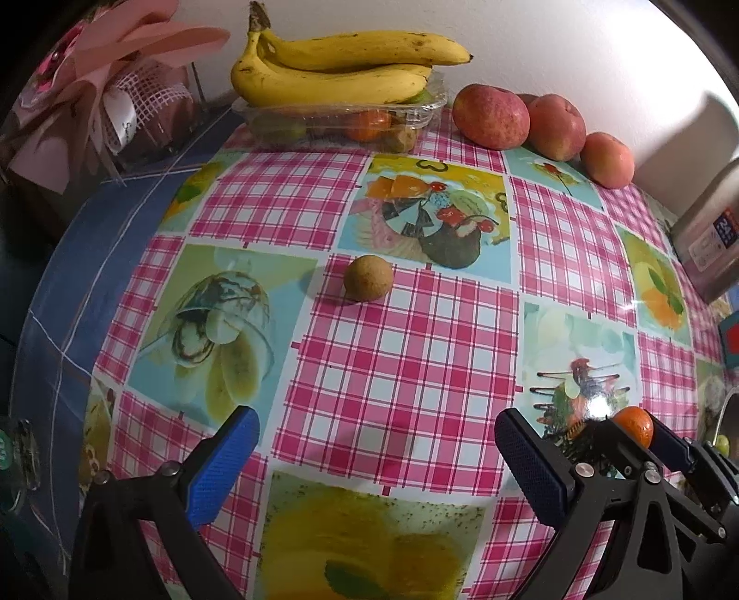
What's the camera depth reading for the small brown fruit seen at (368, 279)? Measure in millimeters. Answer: 144 millimetres.
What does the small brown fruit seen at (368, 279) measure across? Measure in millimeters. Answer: 27 millimetres.
